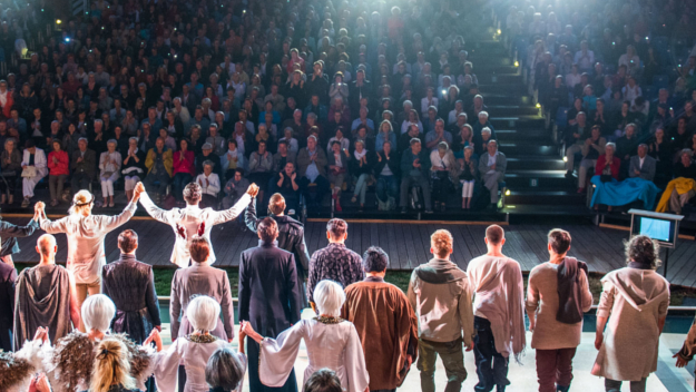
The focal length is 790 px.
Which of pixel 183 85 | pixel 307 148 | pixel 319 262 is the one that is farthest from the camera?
pixel 183 85

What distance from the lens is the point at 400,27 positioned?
15.3 m

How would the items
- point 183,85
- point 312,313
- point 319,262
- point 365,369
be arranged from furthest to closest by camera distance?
point 183,85 > point 312,313 > point 319,262 > point 365,369

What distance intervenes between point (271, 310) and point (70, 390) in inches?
73.2

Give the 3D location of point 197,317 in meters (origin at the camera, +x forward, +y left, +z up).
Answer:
(3.98, 0.77, -0.62)

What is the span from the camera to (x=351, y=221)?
1155 cm

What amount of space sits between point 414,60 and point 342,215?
422cm

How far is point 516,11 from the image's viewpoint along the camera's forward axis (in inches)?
637

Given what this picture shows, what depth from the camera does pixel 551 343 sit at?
5.21m

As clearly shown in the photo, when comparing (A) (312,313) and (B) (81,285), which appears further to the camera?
(A) (312,313)

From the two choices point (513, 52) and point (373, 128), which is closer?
point (373, 128)

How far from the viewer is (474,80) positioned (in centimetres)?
1361

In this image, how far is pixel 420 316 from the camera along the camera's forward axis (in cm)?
520

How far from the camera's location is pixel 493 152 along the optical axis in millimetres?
11797

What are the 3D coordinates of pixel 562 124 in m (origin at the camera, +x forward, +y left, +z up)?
(13.01, -3.39, 1.13)

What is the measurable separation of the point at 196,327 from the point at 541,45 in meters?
11.7

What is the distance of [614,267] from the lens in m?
9.30

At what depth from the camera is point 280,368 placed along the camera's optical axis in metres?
4.47

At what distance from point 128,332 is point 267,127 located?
23.6 ft

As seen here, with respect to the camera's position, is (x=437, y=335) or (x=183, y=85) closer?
(x=437, y=335)

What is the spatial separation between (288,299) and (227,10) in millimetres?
12420

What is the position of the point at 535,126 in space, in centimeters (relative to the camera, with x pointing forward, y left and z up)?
(1374, -312, 116)

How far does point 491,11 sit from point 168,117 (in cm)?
838
